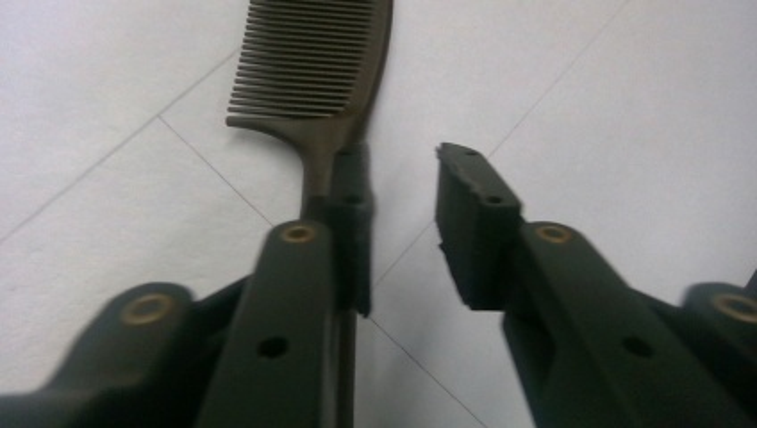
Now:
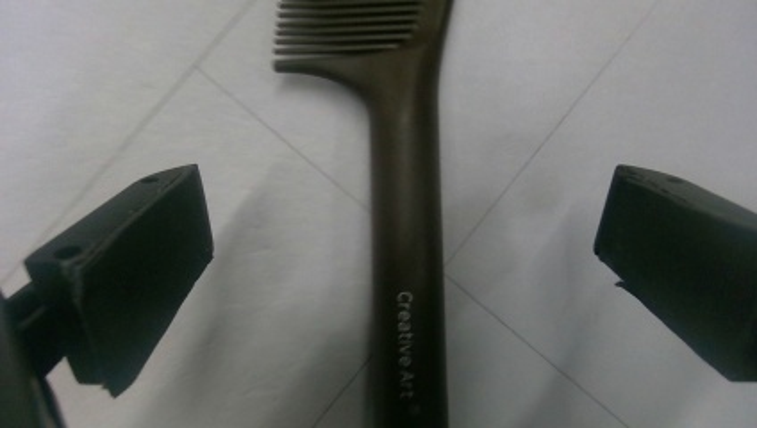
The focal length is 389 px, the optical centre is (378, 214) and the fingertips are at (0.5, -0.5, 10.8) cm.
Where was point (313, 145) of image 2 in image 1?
[253, 190]
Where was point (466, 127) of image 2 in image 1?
[385, 184]
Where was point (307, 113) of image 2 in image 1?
[252, 162]
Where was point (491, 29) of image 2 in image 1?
[410, 109]
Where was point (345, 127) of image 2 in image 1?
[283, 177]
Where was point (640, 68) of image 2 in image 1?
[525, 149]
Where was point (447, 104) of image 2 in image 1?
[370, 164]
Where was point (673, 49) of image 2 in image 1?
[550, 137]
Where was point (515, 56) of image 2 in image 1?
[428, 131]
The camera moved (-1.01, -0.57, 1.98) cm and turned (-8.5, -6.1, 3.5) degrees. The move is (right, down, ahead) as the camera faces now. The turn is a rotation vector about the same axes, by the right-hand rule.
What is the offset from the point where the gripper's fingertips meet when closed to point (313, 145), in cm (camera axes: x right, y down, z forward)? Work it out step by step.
In image 1: (253, 190)
Lens distortion: small
Corrected for the turn = (253, 190) rotated by (8.5, 6.1, -3.5) degrees = (293, 139)
Disparity in x = 293 − 313 = -20 px
Pixels from centre = 293 − 378 = -85 px
Depth = (focal length × move right − pixels from centre × move ahead) / disparity = (389 × (-1.01) − (-85) × 1.98) / (-20) = (-392.89 − (-168.3)) / (-20) = -224.59 / (-20) = 11.2 cm
Right of the camera = (x − centre x) × depth / focal length = (313 − 378) × 11.2 / 389 = -1.9 cm
Down from the camera = (y − centre y) × depth / focal length = (145 − 214) × 11.2 / 389 = -2.0 cm
Offset = (right, down, depth) − fingertips = (-1.9, -2.0, 11.2) − (0.5, -0.5, 10.8) = (-2.4, -1.5, 0.4) cm
Would the fingertips close on that exact spot? maybe
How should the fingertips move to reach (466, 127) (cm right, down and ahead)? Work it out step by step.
In image 1: (385, 184)
Lens distortion: small
Corrected for the turn = (385, 184) rotated by (8.5, 6.1, -3.5) degrees = (424, 123)
Disparity in x = 424 − 466 = -42 px
Pixels from centre = 424 − 378 = 46 px
Depth = (focal length × move right − pixels from centre × move ahead) / disparity = (389 × (-1.01) − 46 × 1.98) / (-42) = (-392.89 − 91.08) / (-42) = -483.97 / (-42) = 11.5 cm
Right of the camera = (x − centre x) × depth / focal length = (466 − 378) × 11.5 / 389 = 2.6 cm
Down from the camera = (y − centre y) × depth / focal length = (127 − 214) × 11.5 / 389 = -2.6 cm
Offset = (right, down, depth) − fingertips = (2.6, -2.6, 11.5) − (0.5, -0.5, 10.8) = (2.1, -2.1, 0.7) cm
Would the fingertips close on that exact spot? maybe
